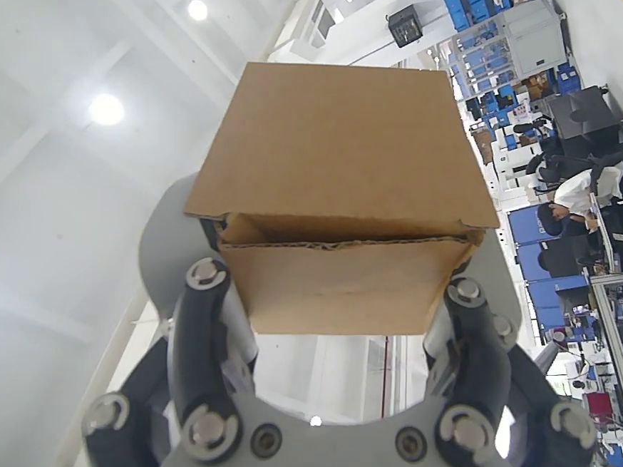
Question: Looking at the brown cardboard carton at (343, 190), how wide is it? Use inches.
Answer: 3.4 inches

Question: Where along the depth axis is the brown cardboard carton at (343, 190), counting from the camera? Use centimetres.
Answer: 9.8 centimetres

